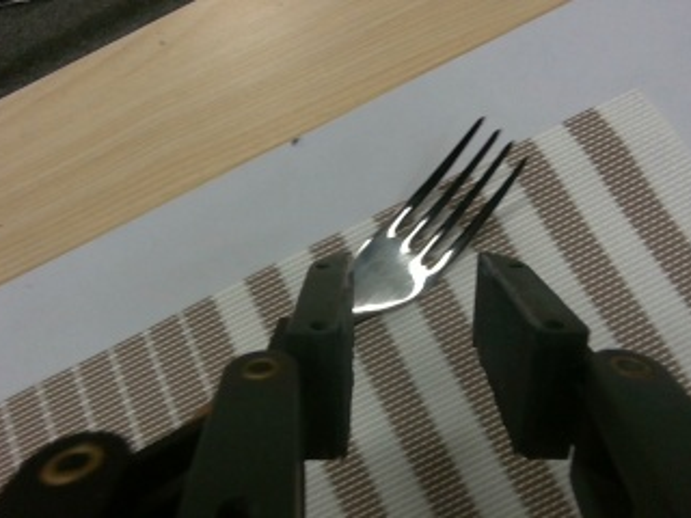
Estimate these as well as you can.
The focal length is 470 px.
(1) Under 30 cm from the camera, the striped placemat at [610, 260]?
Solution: yes
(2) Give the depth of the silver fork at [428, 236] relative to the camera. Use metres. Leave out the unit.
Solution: 0.145
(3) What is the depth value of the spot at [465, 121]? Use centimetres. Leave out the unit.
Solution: 15.3
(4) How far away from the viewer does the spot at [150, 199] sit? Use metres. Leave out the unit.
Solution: 0.190
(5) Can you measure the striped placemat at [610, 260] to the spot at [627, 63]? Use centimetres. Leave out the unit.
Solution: 7.0
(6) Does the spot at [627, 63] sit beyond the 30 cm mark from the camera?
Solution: no
